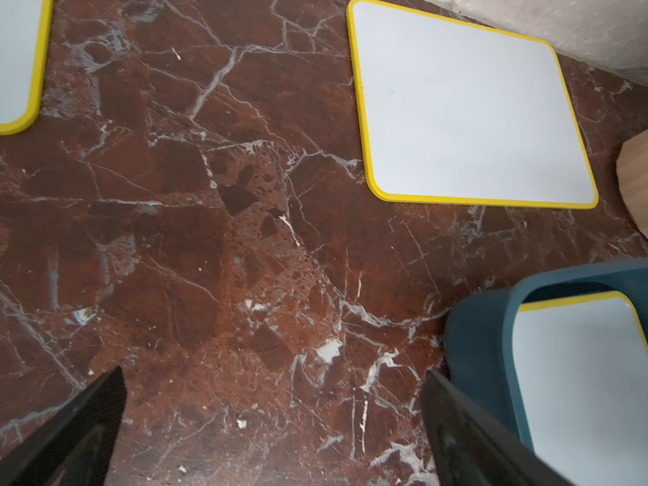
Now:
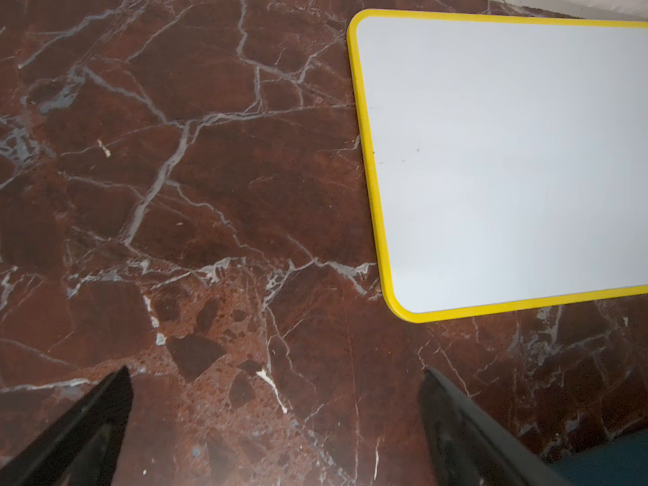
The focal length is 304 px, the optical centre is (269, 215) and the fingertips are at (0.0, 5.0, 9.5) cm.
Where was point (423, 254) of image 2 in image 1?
[396, 156]
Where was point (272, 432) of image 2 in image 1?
[289, 257]
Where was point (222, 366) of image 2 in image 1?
[255, 209]
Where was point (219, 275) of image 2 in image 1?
[255, 150]
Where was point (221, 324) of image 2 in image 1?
[255, 182]
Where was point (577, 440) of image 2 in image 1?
[492, 288]
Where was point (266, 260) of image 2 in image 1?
[288, 146]
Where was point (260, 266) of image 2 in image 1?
[283, 149]
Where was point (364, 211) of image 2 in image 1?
[355, 126]
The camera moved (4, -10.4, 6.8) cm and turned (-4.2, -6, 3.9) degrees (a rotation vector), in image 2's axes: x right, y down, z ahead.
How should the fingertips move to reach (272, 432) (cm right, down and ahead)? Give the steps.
Match in image 1: (289, 257)
Lens distortion: small
Without the rotation = (289, 257) rotated by (4.2, 6, -3.9) degrees = (323, 232)
Disparity in y = 232 - 432 = -200 px
Pixels from centre = 232 - 215 = 17 px
Depth = (focal length * move down - pixels from centre * move ahead) / disparity = (304 * (-10.4) - 17 * 6.8) / (-200) = (-3161.6 - 115.6) / (-200) = -3277.2 / (-200) = 16.4 cm
Right of the camera ~ 0.2 cm
Down from the camera ~ 11.0 cm
From the fingertips = (right, down, depth) - fingertips = (0.2, 11.0, 16.4) - (0.0, 5.0, 9.5) = (0.2, 6.0, 6.9) cm
Between the fingers? no
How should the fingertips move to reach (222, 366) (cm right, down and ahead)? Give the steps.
Match in image 1: (255, 209)
Lens distortion: small
Without the rotation = (255, 209) rotated by (4.2, 6, -3.9) degrees = (286, 187)
Disparity in y = 187 - 366 = -179 px
Pixels from centre = 187 - 215 = -28 px
Depth = (focal length * move down - pixels from centre * move ahead) / disparity = (304 * (-10.4) - (-28) * 6.8) / (-179) = (-3161.6 - (-190.4)) / (-179) = -2971.2 / (-179) = 16.6 cm
Right of the camera ~ -2.6 cm
Down from the camera ~ 7.7 cm
From the fingertips = (right, down, depth) - fingertips = (-2.6, 7.7, 16.6) - (0.0, 5.0, 9.5) = (-2.6, 2.7, 7.1) cm
Between the fingers? no
